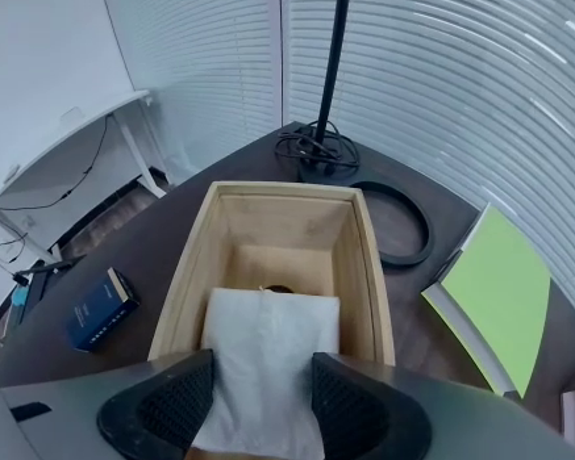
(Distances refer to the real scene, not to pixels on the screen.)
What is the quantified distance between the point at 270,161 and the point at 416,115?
31.7 cm

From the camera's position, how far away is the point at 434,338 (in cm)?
15.7

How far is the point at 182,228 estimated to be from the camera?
220mm

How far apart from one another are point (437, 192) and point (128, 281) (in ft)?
1.498

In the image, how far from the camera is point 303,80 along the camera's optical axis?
17.76 inches

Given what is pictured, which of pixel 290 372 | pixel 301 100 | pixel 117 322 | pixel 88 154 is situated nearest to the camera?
pixel 290 372

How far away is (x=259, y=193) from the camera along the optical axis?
153mm

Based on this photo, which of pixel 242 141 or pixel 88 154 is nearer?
pixel 242 141

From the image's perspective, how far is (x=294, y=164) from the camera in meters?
0.314

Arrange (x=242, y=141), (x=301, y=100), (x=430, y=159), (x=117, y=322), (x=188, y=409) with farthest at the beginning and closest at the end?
(x=242, y=141) → (x=301, y=100) → (x=430, y=159) → (x=117, y=322) → (x=188, y=409)

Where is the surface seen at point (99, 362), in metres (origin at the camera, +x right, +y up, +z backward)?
(-0.175, -0.121, -0.112)

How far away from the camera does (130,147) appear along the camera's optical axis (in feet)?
3.323

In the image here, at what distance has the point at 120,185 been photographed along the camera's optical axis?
3.946 ft

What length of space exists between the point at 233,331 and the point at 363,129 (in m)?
0.498

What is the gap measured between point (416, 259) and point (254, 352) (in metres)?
0.194

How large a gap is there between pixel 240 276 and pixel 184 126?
99.2 centimetres

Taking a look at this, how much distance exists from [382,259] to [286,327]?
139 mm

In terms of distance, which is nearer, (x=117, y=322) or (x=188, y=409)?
(x=188, y=409)

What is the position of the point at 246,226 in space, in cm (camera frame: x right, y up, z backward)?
(-3.7, 0.3, -17.9)

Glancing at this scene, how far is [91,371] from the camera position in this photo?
0.343 ft

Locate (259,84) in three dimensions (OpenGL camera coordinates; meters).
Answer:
(-0.069, 0.424, -0.517)

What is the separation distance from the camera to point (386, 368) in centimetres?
6.2

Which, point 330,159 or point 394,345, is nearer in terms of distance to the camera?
point 394,345
